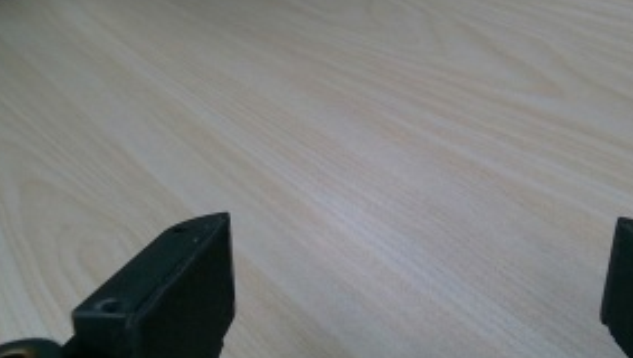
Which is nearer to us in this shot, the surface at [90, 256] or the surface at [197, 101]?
The surface at [90, 256].

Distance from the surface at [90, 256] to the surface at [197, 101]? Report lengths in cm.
Around 8.4 cm.

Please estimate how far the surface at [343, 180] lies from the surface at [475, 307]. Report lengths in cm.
Around 6.8 cm.

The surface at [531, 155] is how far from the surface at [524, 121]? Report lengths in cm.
Around 1.8 cm.

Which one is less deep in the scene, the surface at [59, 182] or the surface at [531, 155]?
The surface at [531, 155].

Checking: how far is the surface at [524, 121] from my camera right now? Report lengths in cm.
Around 18.2 cm.

